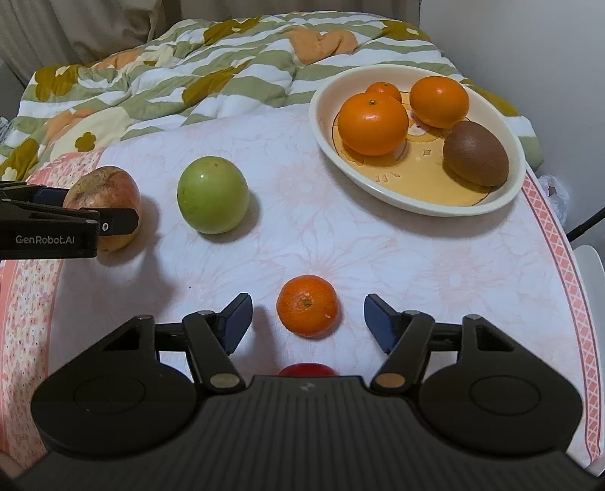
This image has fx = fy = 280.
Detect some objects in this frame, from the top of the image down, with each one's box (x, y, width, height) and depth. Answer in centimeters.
green patterned blanket: [0, 12, 542, 169], 68.7 cm
white yellow bowl: [309, 65, 218, 151], 24.2 cm
large orange: [410, 76, 59, 52], 21.5 cm
large orange: [366, 82, 36, 21], 23.5 cm
large orange: [337, 93, 72, 63], 19.8 cm
brown avocado: [443, 120, 66, 67], 19.0 cm
green apple: [177, 156, 73, 78], 17.5 cm
red round fruit: [63, 166, 79, 86], 16.7 cm
large orange: [276, 275, 63, 62], 13.7 cm
red round fruit: [278, 363, 60, 14], 14.0 cm

